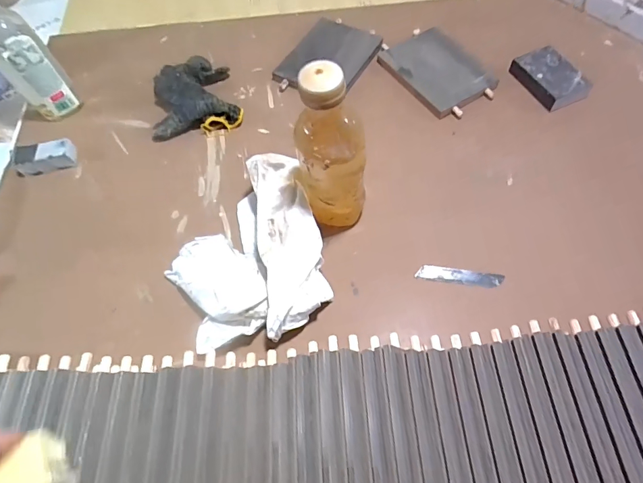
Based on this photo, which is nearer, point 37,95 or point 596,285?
point 596,285

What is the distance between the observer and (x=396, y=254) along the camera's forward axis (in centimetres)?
55.2

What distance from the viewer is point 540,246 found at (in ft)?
1.724

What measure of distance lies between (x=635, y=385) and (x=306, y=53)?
0.604 m

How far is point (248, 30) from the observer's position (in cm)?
72.8

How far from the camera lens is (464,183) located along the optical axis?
544 mm

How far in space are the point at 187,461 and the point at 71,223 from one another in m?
0.377

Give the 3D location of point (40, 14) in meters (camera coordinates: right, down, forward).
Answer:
(-0.519, -0.422, 0.804)

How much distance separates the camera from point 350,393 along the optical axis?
329 mm

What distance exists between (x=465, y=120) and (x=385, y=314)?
0.306 meters

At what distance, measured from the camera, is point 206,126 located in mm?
597

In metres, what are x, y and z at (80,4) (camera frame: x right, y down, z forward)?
(-0.446, -0.440, 0.797)

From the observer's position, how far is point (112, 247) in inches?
21.00

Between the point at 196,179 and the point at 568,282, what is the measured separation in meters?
0.508

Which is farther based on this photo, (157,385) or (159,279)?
(159,279)

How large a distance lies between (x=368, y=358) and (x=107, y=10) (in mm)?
804

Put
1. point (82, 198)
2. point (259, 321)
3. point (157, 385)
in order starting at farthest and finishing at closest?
point (82, 198) → point (259, 321) → point (157, 385)

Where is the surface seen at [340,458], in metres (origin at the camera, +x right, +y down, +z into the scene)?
(0.015, 0.161, 0.307)

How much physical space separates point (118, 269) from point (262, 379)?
276 mm

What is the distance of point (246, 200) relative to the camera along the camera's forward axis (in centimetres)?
53.5

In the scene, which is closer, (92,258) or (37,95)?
(92,258)

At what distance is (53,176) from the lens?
0.592 meters

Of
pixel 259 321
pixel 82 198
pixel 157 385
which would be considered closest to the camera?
pixel 157 385
